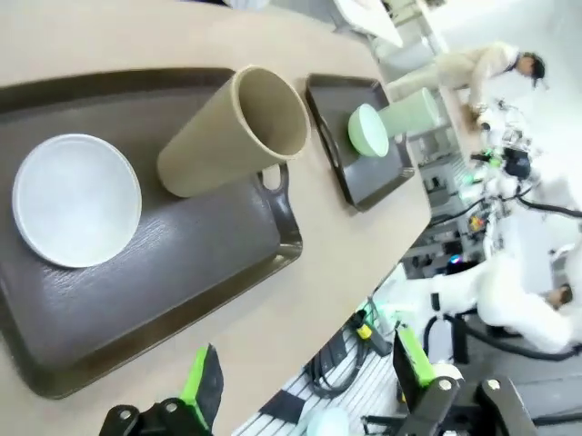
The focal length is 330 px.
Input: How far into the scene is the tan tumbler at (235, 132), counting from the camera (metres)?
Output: 0.262 m from the camera.
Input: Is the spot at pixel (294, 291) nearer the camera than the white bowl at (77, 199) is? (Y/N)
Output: N
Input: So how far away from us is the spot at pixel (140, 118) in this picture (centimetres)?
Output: It's roughly 35.9 cm from the lens.
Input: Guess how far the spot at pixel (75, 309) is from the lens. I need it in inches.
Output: It's about 10.3 in away.
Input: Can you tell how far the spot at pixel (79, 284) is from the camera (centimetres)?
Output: Depth: 27.2 cm.
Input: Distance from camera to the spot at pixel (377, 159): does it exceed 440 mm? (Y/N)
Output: Y
